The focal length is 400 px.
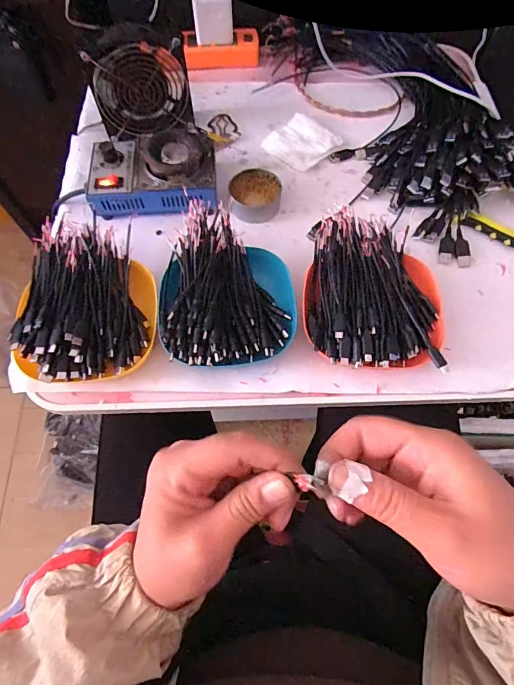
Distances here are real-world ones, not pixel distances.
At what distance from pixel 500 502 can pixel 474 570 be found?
0.033 m

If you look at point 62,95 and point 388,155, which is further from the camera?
point 62,95

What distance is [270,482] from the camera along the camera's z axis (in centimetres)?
21.1

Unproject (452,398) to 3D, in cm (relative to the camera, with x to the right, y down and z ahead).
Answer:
(19.2, 5.4, 39.6)

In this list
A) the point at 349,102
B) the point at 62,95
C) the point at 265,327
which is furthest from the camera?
the point at 62,95

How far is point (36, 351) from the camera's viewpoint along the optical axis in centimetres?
37.1

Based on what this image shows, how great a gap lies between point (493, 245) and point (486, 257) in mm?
19

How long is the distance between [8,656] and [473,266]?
525mm

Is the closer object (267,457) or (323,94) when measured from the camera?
(267,457)

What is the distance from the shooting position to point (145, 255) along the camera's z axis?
498mm

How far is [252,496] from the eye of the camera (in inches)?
8.41

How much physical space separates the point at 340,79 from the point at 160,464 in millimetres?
617

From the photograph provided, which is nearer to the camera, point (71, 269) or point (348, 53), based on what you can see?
point (71, 269)

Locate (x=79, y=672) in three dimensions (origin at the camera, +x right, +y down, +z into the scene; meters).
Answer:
(-0.088, 0.165, 0.202)

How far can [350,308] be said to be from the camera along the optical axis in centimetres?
39.1

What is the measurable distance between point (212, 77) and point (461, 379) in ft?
1.803

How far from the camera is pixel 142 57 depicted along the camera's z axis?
483 mm

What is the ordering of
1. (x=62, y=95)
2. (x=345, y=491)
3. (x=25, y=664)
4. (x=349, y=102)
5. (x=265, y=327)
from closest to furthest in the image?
(x=345, y=491)
(x=25, y=664)
(x=265, y=327)
(x=349, y=102)
(x=62, y=95)

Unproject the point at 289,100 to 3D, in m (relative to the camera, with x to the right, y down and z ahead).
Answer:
(0.047, -0.351, 0.585)

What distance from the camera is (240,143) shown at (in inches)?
21.83

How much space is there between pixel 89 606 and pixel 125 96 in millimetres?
548

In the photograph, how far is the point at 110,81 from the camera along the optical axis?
49.6 centimetres

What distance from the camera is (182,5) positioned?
576mm
